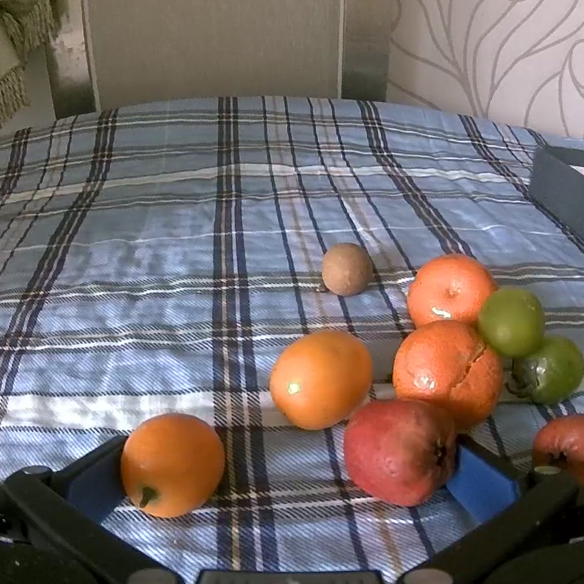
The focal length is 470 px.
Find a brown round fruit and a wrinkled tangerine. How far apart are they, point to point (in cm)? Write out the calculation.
Brown round fruit: at (346, 269), depth ≈ 21.1 cm
Wrinkled tangerine: at (447, 372), depth ≈ 14.7 cm
Offset in the image plane ≈ 4.9 cm
Depth offset = 21.1 − 14.7 = 6.4 cm
Distance = √(offset in the image plane² + depth offset²) = √(4.9² + 6.4²) = 8.1 cm
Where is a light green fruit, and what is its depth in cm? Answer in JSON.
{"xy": [512, 322], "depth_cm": 15.3}
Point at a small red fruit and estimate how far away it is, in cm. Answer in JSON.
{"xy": [576, 449], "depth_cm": 12.2}
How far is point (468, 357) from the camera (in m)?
0.15
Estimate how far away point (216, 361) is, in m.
0.19
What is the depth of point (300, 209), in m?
0.29
